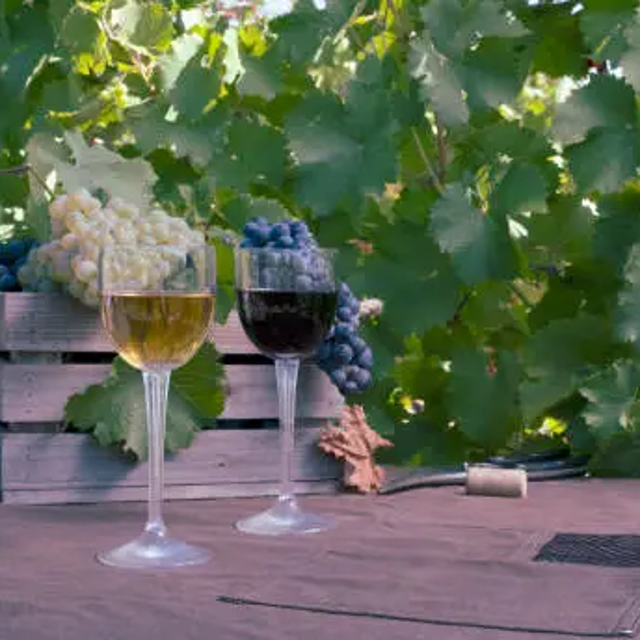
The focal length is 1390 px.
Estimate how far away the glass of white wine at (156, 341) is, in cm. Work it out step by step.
Endpoints: (156, 245), (156, 568)
Physical size ≈ 26.7 cm
Apparent size = 568 - 245 = 323 px
Depth = focal length · physical size / apparent size = 1390 · 26.7 / 323 = 114.9 cm
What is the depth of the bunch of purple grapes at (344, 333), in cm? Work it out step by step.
Endpoints: (262, 217), (370, 385)
Physical size ≈ 23.0 cm
Apparent size = √((370 - 262)² + (385 - 217)²) = 200 px
Depth = focal length · physical size / apparent size = 1390 · 23.0 / 200 = 159.8 cm
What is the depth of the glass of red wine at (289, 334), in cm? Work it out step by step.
Endpoints: (287, 248), (287, 535)
Physical size ≈ 27.6 cm
Apparent size = 535 - 248 = 287 px
Depth = focal length · physical size / apparent size = 1390 · 27.6 / 287 = 133.7 cm
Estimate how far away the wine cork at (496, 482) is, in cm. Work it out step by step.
Endpoints: (465, 480), (527, 484)
Physical size ≈ 7.1 cm
Apparent size = √((527 - 465)² + (484 - 480)²) = 62 px
Depth = focal length · physical size / apparent size = 1390 · 7.1 / 62 = 159.2 cm
